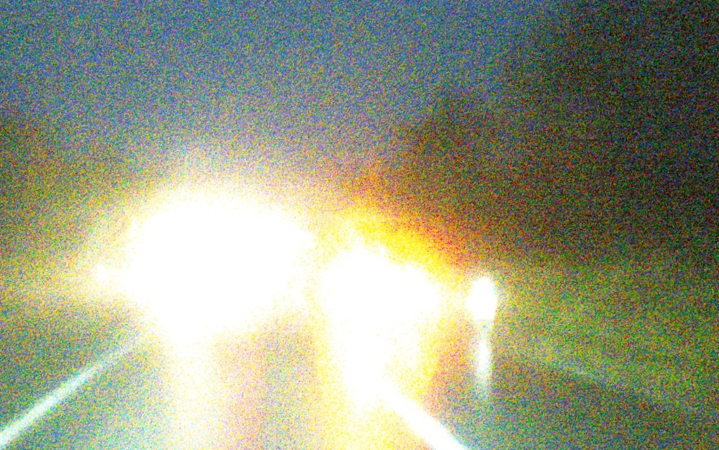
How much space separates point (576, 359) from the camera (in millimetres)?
18149

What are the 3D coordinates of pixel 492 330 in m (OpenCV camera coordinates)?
(3.47, 2.64, 27.11)

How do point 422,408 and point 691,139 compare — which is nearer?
point 422,408

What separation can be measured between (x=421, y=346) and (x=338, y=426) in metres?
15.6

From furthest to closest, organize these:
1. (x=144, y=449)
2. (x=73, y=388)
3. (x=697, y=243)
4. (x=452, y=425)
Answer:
(x=697, y=243)
(x=73, y=388)
(x=452, y=425)
(x=144, y=449)

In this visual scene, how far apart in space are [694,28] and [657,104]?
3.89 meters

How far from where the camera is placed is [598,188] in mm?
33312

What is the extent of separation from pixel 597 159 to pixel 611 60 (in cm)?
353

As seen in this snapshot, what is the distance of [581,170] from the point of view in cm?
3288

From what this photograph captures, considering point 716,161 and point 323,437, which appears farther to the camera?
point 716,161

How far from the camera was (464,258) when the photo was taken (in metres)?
27.4

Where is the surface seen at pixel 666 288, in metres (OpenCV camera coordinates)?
(7.62, 1.51, 25.95)

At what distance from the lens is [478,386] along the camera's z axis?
89.0ft

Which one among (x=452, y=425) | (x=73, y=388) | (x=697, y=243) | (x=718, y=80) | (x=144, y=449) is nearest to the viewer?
(x=144, y=449)

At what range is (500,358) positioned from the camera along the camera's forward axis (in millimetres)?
27089

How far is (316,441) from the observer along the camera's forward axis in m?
8.60

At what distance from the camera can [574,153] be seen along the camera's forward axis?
33.2 m

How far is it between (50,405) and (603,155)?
79.6ft

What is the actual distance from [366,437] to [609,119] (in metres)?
23.3

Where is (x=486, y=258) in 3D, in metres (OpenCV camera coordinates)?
(3.34, 0.85, 27.29)

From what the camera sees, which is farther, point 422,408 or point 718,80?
point 718,80

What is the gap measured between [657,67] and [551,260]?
11.5 meters

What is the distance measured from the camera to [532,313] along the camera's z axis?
30.2m
